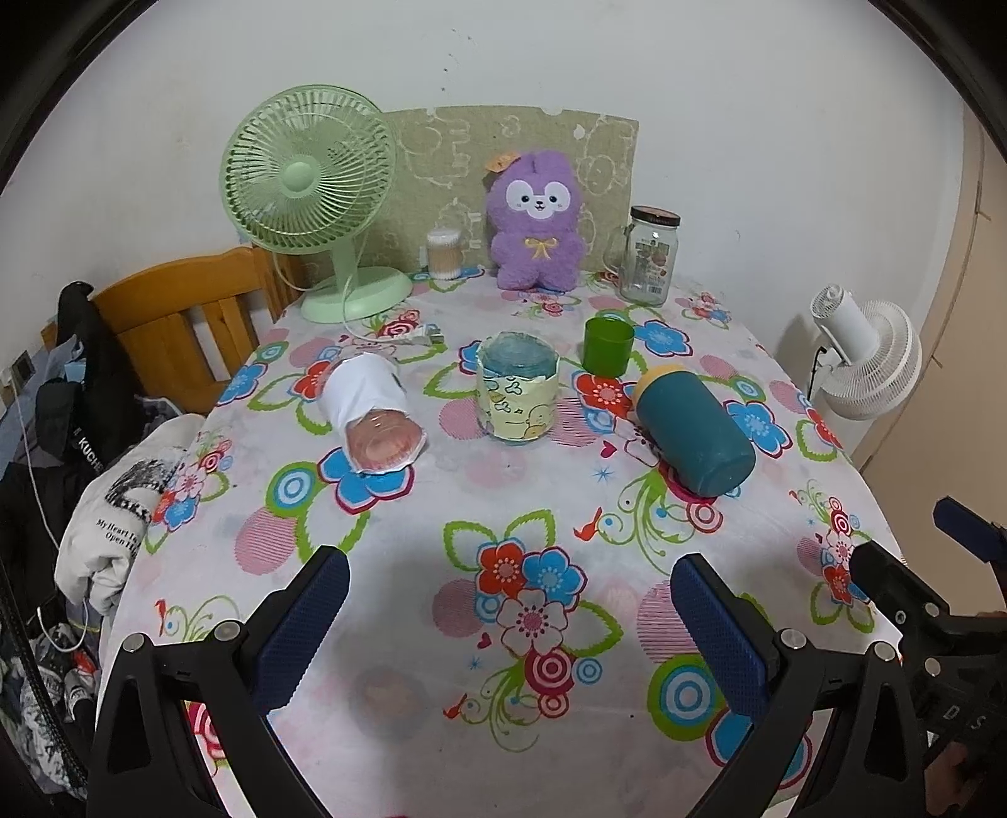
**If you swept your eyes up from the bottom edge of the picture, which of the green cup at pixel (606,336) or the green fan at pixel (309,163) would you come to first?**
The green cup

**From the viewpoint of someone facing the lens, which side is the green fan at pixel (309,163) on when compared to the green cup at pixel (606,336), right or left?**
Right

**Wedging a spacer between the green cup at pixel (606,336) and the green fan at pixel (309,163), should it be placed just left or right of the green fan at pixel (309,163) in the image?**
Right

